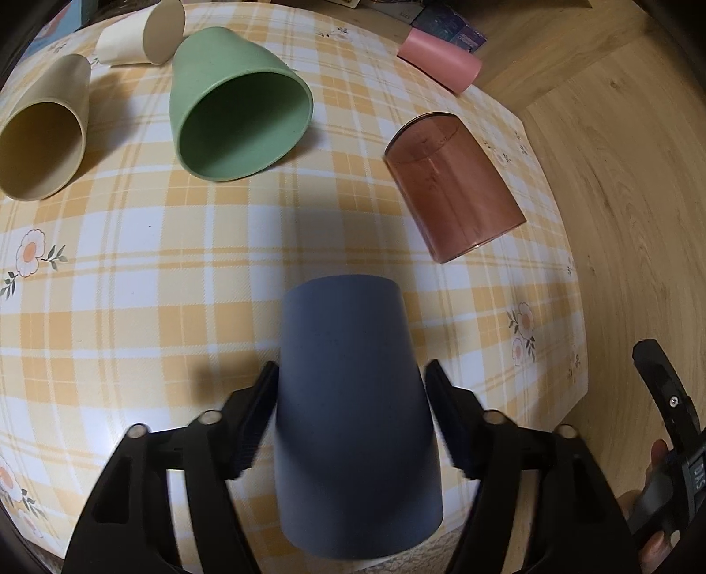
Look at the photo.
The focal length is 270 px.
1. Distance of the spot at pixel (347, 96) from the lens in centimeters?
19.4cm
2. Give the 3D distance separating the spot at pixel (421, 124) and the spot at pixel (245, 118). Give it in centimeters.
11.2cm
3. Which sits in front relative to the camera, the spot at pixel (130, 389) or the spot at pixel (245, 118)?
The spot at pixel (130, 389)
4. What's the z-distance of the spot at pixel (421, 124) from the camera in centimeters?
14.4cm
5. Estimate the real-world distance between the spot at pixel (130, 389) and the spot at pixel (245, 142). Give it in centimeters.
15.1cm
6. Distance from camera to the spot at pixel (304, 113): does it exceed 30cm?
No
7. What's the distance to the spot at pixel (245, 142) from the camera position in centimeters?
13.8cm
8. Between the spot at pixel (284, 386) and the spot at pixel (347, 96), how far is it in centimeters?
23.3cm
